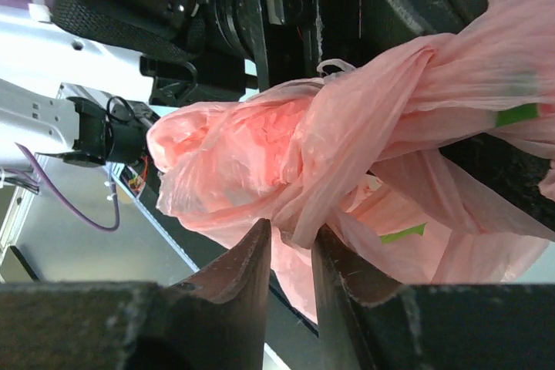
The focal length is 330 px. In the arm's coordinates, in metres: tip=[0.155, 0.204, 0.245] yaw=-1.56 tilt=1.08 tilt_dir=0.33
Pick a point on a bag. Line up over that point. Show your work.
Bag: at (270, 147)
Where the gripper would land: (402, 223)
Error right in the image ~ 0.014 m (measured parallel to the ground, though from here the point appears left of the landing spot)
Error up in the image ~ 0.026 m
Image right, in the arm's axes = (cos(yaw), sin(yaw)) = (cos(-1.56), sin(-1.56)) = (0.011, -1.000)
Image up, in the arm's axes = (-sin(yaw), cos(yaw)) = (1.000, 0.011)
Move = error right * image right + error up * image up = 0.014 * (0.011, -1.000) + 0.026 * (1.000, 0.011) = (0.026, -0.014) m
Goal = tip + move = (0.155, 0.204) + (0.026, -0.014) = (0.181, 0.190) m
Distance to move = sqrt(0.026**2 + (-0.014)**2) = 0.030 m
Lined up before moving (within 0.02 m)? 0.030 >= 0.02, so no
